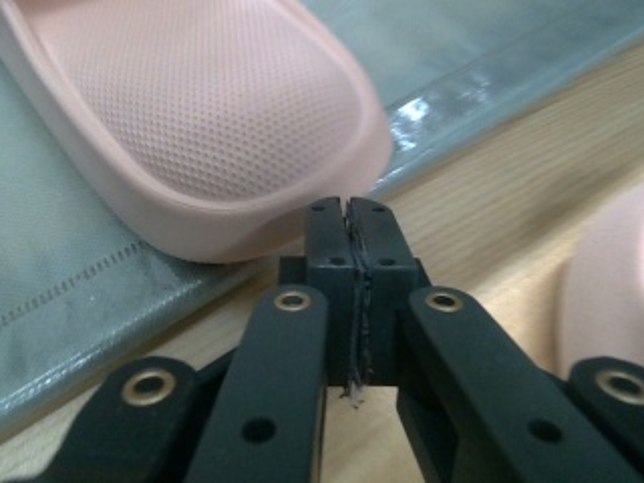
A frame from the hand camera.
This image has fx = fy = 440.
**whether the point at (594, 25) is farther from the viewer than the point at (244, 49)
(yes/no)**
yes

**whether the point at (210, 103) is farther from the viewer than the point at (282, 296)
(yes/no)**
yes

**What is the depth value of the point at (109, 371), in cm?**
12.2

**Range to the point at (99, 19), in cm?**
13.9

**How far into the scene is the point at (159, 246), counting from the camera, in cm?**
12.0

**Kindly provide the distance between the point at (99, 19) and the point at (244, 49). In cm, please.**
5.1

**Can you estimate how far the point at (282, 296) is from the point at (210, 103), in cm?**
7.0

